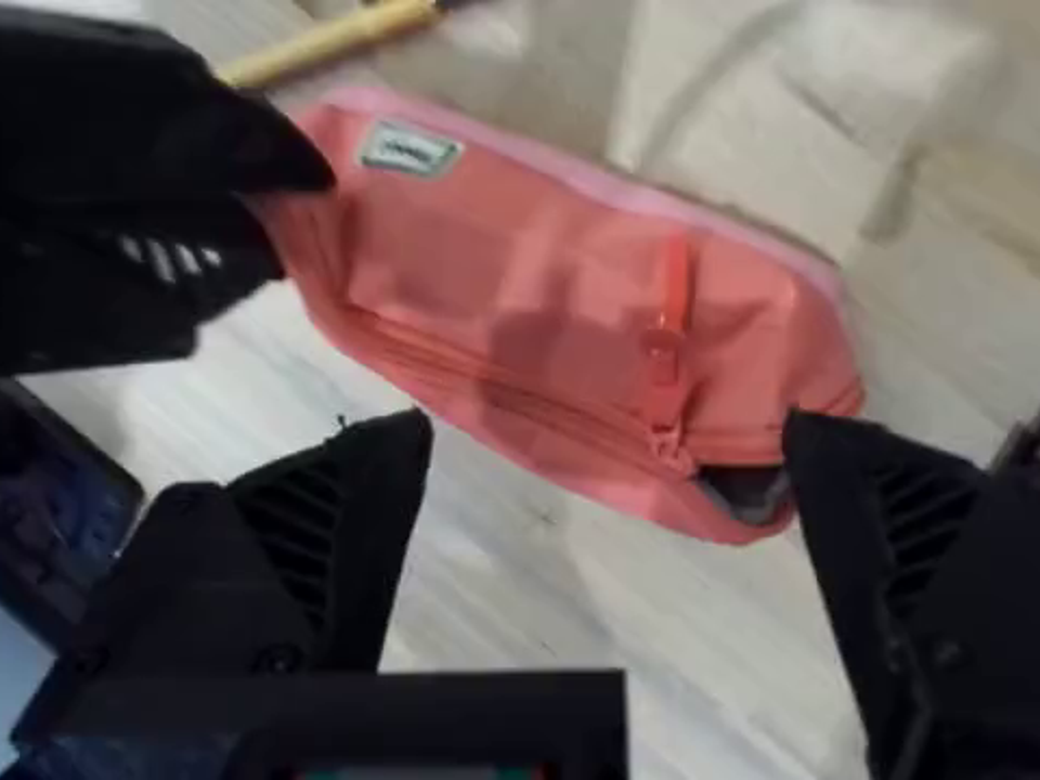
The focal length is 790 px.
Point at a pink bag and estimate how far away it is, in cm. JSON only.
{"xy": [599, 323], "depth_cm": 23.7}
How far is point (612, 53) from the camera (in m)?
0.276
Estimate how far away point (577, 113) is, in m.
0.288
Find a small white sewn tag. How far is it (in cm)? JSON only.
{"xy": [401, 148], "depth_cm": 26.2}
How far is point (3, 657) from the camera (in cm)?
190.3
